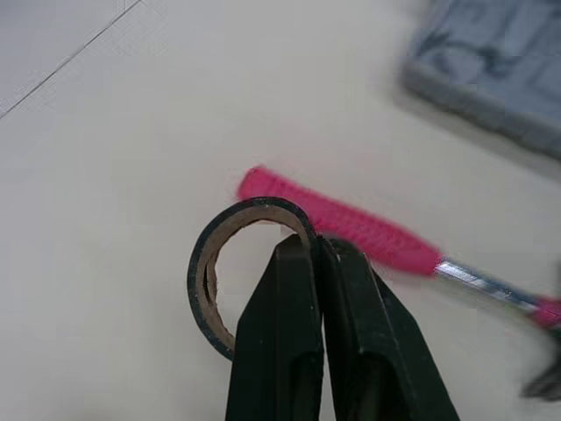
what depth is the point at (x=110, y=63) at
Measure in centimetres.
23.3cm

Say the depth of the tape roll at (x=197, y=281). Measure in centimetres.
8.6cm

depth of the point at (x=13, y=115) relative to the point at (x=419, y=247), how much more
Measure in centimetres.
5.3cm

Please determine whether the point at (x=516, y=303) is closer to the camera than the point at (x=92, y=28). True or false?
true

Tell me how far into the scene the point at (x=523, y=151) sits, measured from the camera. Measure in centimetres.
20.1cm

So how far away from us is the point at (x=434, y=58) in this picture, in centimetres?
20.9cm

